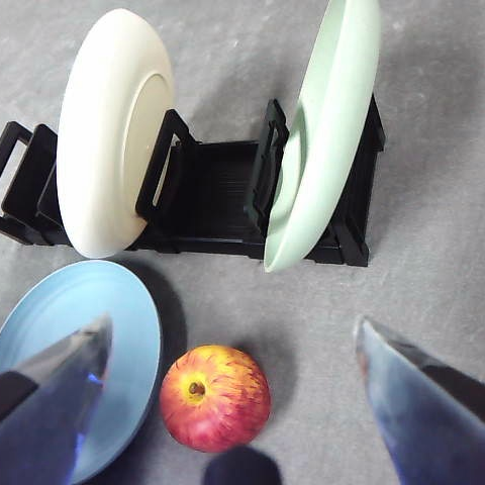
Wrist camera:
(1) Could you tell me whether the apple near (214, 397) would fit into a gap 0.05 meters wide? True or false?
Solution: False
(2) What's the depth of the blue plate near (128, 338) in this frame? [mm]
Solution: 411 millimeters.
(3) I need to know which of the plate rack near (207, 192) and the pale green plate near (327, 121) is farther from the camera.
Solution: The plate rack is farther.
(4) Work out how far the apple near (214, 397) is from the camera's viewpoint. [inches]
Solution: Roughly 11.5 inches.
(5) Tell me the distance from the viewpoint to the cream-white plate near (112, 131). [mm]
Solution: The cream-white plate near (112, 131) sits about 304 millimeters away.
